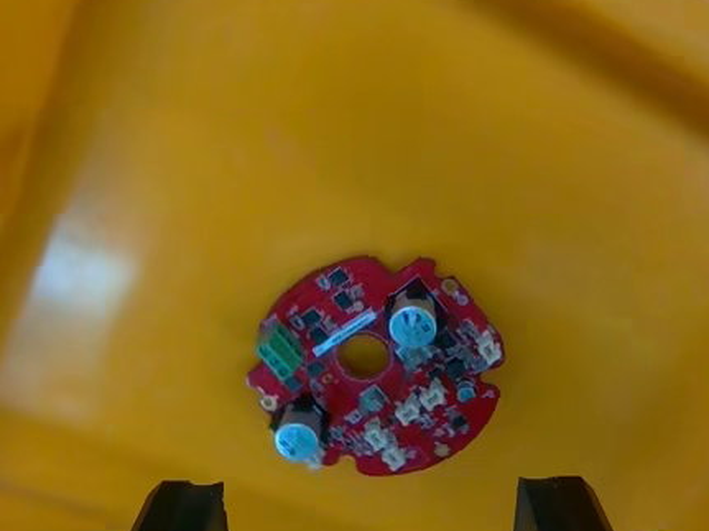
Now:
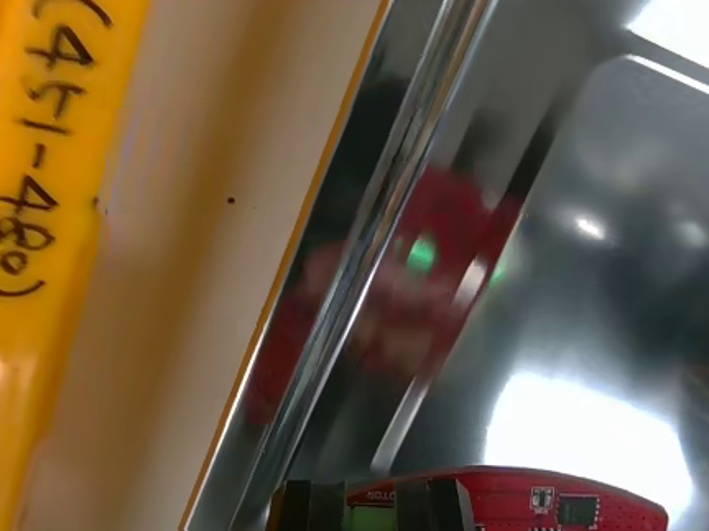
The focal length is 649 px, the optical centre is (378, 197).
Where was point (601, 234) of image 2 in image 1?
out of view
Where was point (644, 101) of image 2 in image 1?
out of view
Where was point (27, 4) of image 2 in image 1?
out of view
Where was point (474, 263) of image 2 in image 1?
out of view
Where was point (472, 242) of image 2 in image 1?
out of view
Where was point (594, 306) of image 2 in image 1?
out of view
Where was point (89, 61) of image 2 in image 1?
out of view
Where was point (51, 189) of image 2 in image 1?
out of view
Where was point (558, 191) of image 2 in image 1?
out of view
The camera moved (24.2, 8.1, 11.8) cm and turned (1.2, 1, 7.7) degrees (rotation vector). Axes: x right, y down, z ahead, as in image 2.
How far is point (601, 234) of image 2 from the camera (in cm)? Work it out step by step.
Same point in image 1: out of view, so can't triangulate
Depth by eye ≈ 17.5 cm
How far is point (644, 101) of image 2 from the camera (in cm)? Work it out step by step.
Same point in image 1: out of view, so can't triangulate
Depth by eye ≈ 16.2 cm
